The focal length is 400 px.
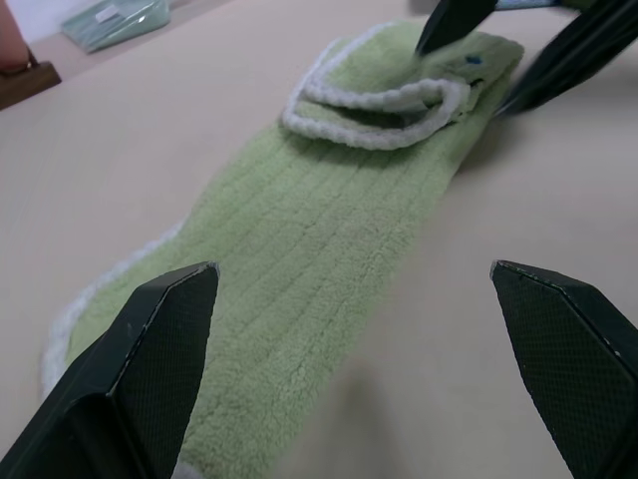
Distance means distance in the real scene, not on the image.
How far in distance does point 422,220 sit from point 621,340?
0.412 ft

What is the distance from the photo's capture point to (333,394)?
13.5cm

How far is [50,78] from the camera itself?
405mm

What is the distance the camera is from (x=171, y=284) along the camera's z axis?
7.7cm

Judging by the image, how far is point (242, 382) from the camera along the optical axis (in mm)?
139

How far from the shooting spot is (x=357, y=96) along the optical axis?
0.745 ft

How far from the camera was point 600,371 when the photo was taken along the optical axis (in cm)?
6.2

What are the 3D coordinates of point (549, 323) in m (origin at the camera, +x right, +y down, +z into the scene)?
(0.046, 0.016, 0.077)

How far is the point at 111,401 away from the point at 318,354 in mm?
96

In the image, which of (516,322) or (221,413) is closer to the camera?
(516,322)

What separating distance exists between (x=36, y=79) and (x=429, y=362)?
0.47 meters

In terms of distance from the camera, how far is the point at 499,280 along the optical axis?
3.91 inches

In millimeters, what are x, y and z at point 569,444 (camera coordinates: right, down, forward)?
(45, 37, 70)

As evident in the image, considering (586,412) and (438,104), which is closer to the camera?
(586,412)

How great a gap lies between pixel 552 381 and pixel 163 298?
0.08 meters

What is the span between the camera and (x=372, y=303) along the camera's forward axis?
0.16 meters

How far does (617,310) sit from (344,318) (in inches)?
3.81

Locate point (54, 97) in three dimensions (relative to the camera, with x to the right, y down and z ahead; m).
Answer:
(-0.260, -0.142, 0.384)

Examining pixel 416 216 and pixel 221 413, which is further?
pixel 416 216

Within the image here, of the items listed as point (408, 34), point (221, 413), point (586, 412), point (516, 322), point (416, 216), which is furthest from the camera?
point (408, 34)

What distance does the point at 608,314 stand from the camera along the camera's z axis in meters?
0.07

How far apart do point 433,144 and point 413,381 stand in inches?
5.14

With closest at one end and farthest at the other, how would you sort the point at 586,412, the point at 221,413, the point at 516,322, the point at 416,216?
1. the point at 586,412
2. the point at 516,322
3. the point at 221,413
4. the point at 416,216
